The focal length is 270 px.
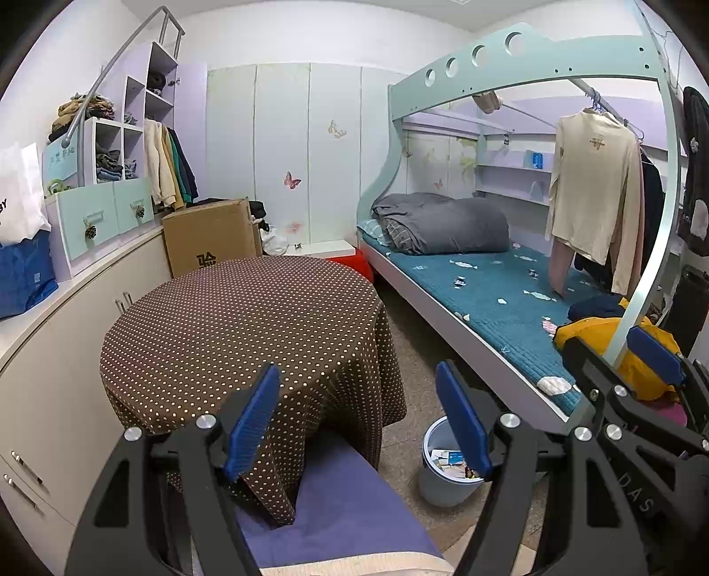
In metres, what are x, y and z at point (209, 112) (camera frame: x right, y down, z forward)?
(-1.059, -1.325, 1.412)

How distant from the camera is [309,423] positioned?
35.2 centimetres

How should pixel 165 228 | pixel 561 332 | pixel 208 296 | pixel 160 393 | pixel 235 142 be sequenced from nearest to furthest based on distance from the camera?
pixel 160 393 → pixel 208 296 → pixel 561 332 → pixel 165 228 → pixel 235 142

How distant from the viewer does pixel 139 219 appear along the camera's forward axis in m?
0.974

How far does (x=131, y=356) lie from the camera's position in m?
0.322

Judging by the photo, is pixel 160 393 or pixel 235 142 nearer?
pixel 160 393

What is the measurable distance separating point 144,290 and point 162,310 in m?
0.670

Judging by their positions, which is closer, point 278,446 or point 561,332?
point 278,446

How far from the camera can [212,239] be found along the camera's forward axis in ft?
3.928

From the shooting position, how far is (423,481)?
0.678m

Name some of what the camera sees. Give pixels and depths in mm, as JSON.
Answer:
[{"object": "round table", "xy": [239, 318], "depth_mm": 434}]

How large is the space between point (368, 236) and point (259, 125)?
1175 mm

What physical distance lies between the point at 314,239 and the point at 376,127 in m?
1.020

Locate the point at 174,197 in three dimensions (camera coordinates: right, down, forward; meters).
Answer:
(-1.017, -0.556, 1.204)

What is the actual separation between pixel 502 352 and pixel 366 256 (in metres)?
1.396

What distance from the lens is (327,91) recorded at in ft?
5.229

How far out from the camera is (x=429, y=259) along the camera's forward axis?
1557 mm

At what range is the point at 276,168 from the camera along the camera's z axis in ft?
5.766
